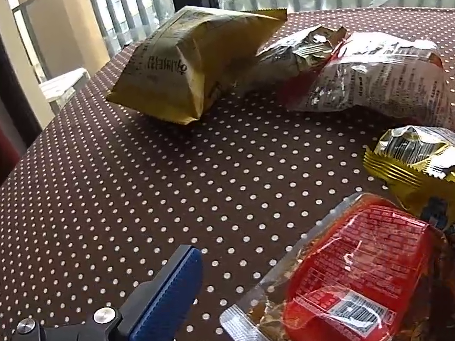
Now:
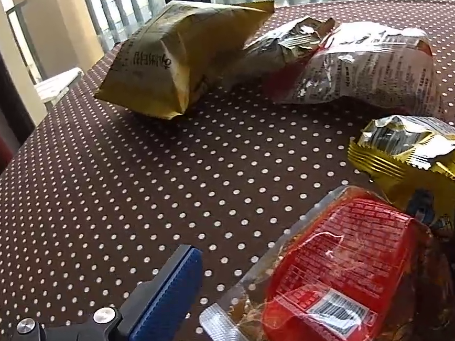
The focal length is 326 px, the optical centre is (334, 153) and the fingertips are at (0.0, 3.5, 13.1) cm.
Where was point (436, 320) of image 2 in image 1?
[450, 319]
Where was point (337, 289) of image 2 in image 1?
[356, 291]
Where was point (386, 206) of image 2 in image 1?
[402, 212]
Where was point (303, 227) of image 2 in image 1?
[320, 232]
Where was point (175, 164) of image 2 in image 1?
[191, 168]
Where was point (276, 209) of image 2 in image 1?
[292, 214]
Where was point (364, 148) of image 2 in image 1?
[381, 156]
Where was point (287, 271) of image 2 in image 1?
[306, 274]
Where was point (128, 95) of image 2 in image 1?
[141, 98]
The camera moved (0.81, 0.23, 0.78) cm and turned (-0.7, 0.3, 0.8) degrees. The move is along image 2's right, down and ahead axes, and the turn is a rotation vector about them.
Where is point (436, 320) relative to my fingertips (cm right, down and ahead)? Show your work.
Same point in image 1: (450, 319)
Lens distortion: too large to triangulate
Estimated depth ≈ 11.1 cm
Right of the camera ≈ 4.0 cm
Down from the camera ≈ 6.5 cm
From the fingertips = (right, down, depth) − fingertips = (4.0, 6.5, 11.1) − (0.0, 3.5, 13.1) = (4.0, 3.0, -2.0) cm
Is that point where the fingertips would close? no
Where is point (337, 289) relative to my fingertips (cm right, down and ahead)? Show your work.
Same point in image 1: (356, 291)
Lens distortion: too large to triangulate
Estimated depth ≈ 11.3 cm
Right of the camera ≈ 0.1 cm
Down from the camera ≈ 5.0 cm
From the fingertips = (right, down, depth) − fingertips = (0.1, 5.0, 11.3) − (0.0, 3.5, 13.1) = (0.1, 1.5, -1.8) cm
Is that point where the fingertips would close? maybe
